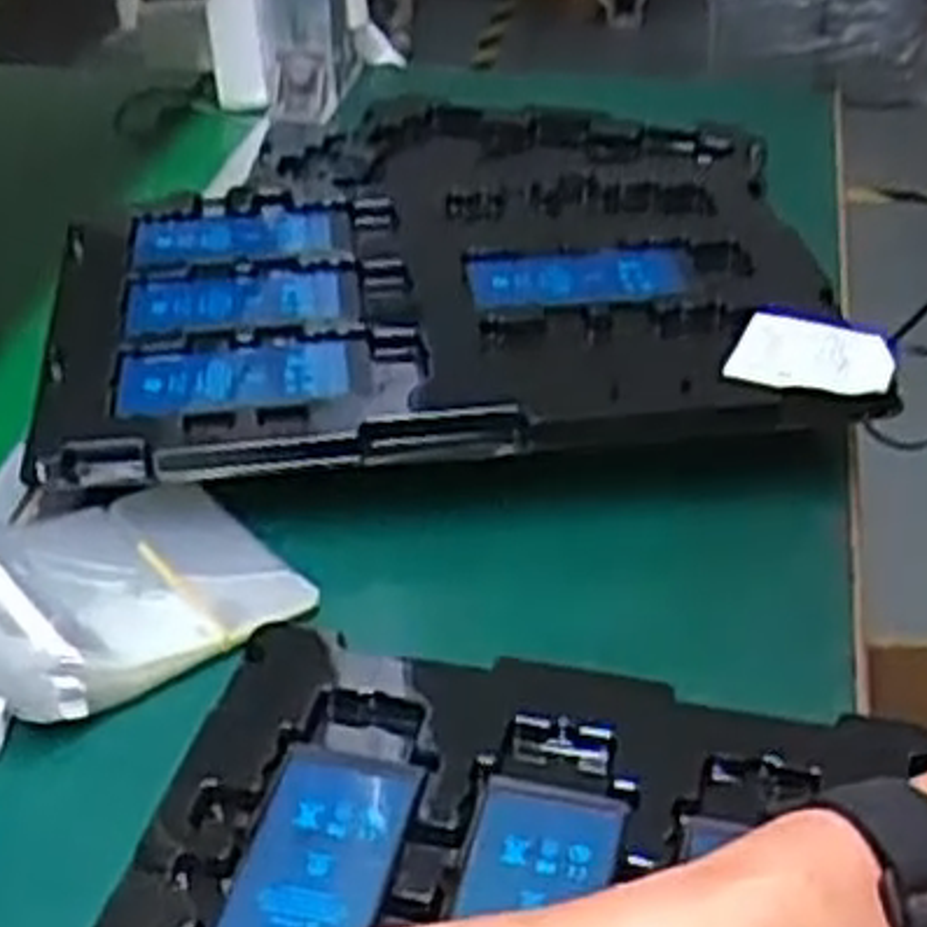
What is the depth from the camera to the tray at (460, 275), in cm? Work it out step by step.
Edges: (22, 471), (898, 395)
True size across the line of sight ≈ 41.2 cm
Apparent size = √((898 - 22)² + (471 - 395)²) = 879 px
Focal length ≈ 1530 px
Depth = focal length × true size / apparent size = 1530 × 41.2 / 879 = 71.7 cm
